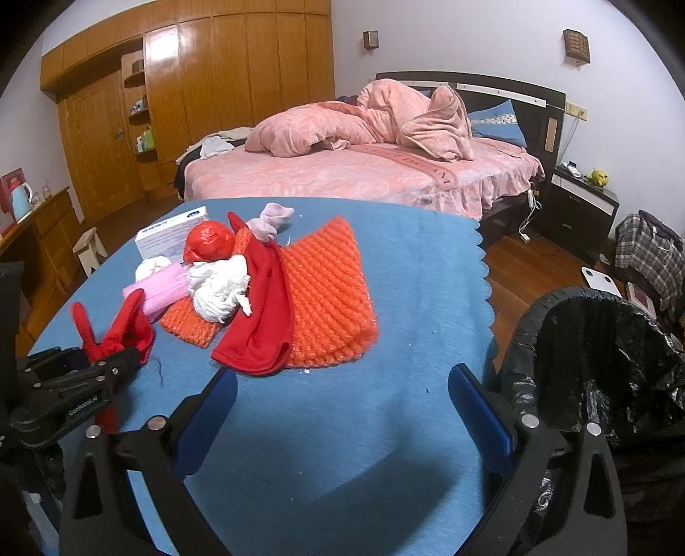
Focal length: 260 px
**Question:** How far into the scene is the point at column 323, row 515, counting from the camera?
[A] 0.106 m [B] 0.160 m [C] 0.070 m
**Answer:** A

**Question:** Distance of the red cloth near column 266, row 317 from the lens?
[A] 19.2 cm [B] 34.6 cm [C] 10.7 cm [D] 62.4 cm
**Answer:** A

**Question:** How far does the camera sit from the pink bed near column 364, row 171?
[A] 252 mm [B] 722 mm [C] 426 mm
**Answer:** B

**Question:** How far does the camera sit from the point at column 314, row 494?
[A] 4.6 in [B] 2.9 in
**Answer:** A

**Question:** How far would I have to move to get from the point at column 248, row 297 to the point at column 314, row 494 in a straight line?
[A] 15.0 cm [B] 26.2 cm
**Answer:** A

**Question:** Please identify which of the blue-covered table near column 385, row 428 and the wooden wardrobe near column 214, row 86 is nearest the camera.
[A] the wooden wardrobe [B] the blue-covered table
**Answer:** B

